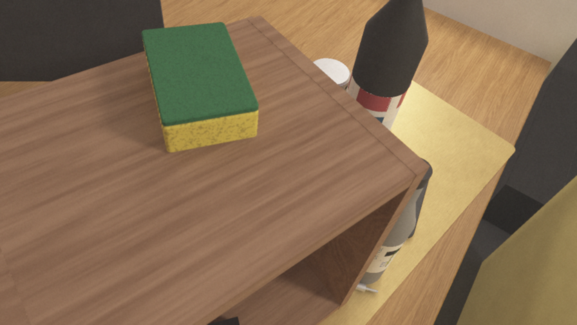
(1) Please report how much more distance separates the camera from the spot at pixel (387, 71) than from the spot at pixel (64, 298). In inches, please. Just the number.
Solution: 12.9
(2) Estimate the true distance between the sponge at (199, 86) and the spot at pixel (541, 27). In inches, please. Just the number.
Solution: 36.7
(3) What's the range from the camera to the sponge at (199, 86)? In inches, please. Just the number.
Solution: 12.1
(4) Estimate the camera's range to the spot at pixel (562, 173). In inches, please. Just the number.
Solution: 61.9
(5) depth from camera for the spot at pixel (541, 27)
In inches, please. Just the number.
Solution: 37.1
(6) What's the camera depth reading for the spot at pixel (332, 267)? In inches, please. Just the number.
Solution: 20.4
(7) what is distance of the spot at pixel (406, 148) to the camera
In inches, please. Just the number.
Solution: 13.3
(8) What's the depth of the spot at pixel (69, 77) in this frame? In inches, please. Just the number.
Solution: 13.7
